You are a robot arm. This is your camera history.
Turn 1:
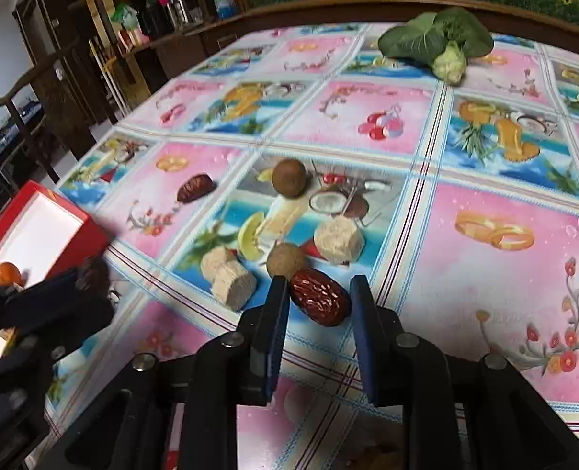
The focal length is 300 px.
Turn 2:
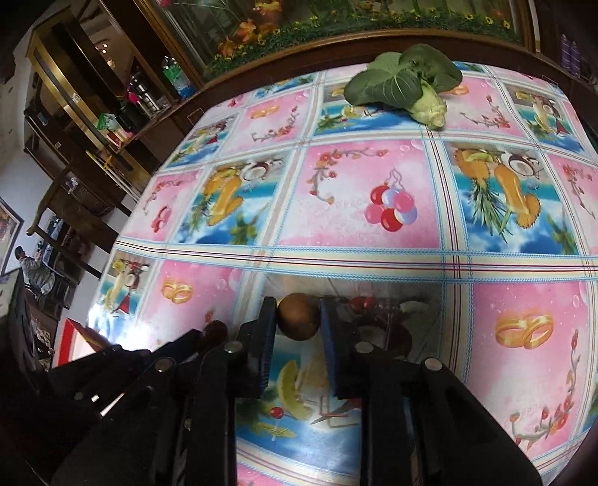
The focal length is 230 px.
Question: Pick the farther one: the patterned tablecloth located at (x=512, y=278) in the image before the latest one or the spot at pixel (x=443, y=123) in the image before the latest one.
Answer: I'd go with the spot at pixel (x=443, y=123) in the image before the latest one.

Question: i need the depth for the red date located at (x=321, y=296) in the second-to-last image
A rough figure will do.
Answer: The depth is 12 centimetres.

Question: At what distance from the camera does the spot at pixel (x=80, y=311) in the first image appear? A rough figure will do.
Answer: Somewhere near 10 centimetres.

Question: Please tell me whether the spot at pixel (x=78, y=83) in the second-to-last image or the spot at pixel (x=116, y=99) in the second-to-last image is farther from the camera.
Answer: That's the spot at pixel (x=78, y=83) in the second-to-last image.

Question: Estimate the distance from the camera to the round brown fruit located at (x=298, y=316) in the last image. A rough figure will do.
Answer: I'd say 11 centimetres.

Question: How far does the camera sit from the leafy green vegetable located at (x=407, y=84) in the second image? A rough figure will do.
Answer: The camera is 17 centimetres from the leafy green vegetable located at (x=407, y=84) in the second image.

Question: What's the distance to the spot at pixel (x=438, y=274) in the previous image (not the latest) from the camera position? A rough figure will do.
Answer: 14 centimetres from the camera.

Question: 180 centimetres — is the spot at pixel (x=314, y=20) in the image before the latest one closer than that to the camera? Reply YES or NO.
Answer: YES

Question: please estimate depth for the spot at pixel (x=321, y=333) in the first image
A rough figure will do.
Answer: 14 centimetres.

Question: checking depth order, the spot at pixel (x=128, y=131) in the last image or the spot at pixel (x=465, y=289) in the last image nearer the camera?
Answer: It looks like the spot at pixel (x=465, y=289) in the last image is nearer.

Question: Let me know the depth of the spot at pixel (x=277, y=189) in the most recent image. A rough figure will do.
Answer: It's roughly 22 centimetres from the lens.

